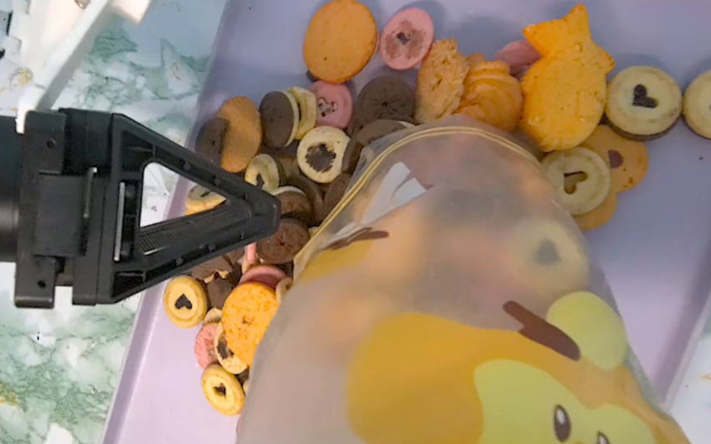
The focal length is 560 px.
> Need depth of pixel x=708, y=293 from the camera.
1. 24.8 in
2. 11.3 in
2
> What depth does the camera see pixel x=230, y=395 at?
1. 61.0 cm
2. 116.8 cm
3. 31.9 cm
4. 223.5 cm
3
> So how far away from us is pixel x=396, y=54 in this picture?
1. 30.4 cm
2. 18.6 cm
1
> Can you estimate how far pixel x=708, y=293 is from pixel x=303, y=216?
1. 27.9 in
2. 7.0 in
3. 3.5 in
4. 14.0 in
2
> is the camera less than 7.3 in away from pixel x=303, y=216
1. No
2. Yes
1
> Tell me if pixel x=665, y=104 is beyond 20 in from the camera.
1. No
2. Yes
1
